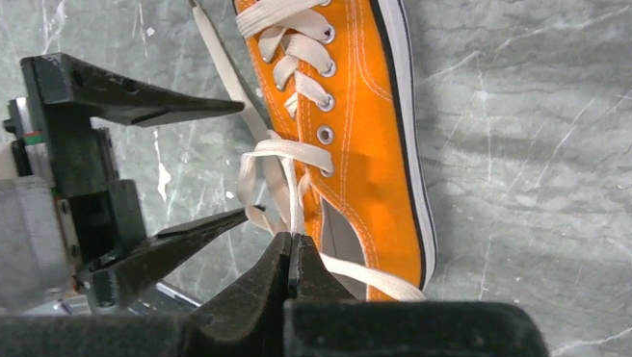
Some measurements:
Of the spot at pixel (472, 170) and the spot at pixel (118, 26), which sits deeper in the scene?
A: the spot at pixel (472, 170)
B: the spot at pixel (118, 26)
B
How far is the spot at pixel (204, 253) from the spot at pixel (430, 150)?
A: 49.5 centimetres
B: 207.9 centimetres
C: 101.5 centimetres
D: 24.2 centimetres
D
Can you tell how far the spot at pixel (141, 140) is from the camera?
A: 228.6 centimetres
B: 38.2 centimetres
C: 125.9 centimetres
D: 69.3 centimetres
B
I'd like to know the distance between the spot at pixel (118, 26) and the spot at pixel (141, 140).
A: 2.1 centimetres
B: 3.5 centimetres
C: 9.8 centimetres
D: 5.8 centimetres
C
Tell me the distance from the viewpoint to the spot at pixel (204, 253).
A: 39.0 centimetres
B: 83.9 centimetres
A
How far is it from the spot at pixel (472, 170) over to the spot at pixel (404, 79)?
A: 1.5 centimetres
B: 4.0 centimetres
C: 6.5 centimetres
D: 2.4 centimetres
C
